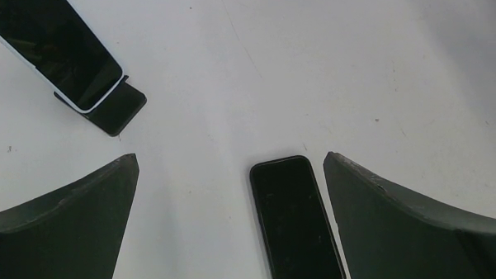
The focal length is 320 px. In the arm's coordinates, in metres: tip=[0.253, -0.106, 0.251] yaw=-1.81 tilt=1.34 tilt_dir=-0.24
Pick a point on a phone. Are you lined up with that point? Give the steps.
Phone: pixel (302, 252)
Spot straight below the gripper: (236, 224)
Gap right in the picture ≈ 0.071 m
Gap up in the picture ≈ -0.031 m
Picture right, in the arm's axes = (cos(yaw), sin(yaw)) = (cos(-1.81), sin(-1.81)) = (-0.237, -0.972)
Picture up, in the arm's axes = (-sin(yaw), cos(yaw)) = (0.972, -0.237)
Move = gap right × picture right + gap up × picture up = 0.071 × (-0.237, -0.972) + (-0.031) × (0.972, -0.237) = (-0.047, -0.062) m
Target = tip + move = (0.253, -0.106) + (-0.047, -0.062) = (0.206, -0.168) m
Distance to move = √((-0.047)² + (-0.062)²) = 0.078 m
Lined up (within 0.02 m)? 0.078 ≥ 0.02, so no
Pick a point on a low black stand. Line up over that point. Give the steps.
Low black stand: pixel (122, 104)
Spot straight below the gripper: (236, 224)
Gap right in the picture ≈ -0.150 m
Gap up in the picture ≈ 0.154 m
Picture right, in the arm's axes = (cos(yaw), sin(yaw)) = (cos(-1.81), sin(-1.81)) = (-0.237, -0.972)
Picture up, in the arm's axes = (-sin(yaw), cos(yaw)) = (0.972, -0.237)
Move = gap right × picture right + gap up × picture up = -0.150 × (-0.237, -0.972) + 0.154 × (0.972, -0.237) = (0.185, 0.109) m
Target = tip + move = (0.253, -0.106) + (0.185, 0.109) = (0.438, 0.003) m
Distance to move = √(0.185² + 0.109²) = 0.215 m
Already lined up (within 0.02 m)? 0.215 ≥ 0.02, so no
